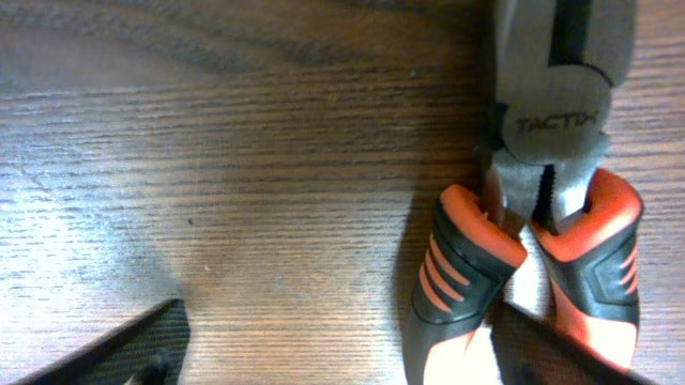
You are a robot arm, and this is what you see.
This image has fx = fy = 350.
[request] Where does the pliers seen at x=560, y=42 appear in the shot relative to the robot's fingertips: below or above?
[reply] above
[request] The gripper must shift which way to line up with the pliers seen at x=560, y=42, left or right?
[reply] right
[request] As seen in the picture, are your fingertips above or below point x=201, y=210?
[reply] below
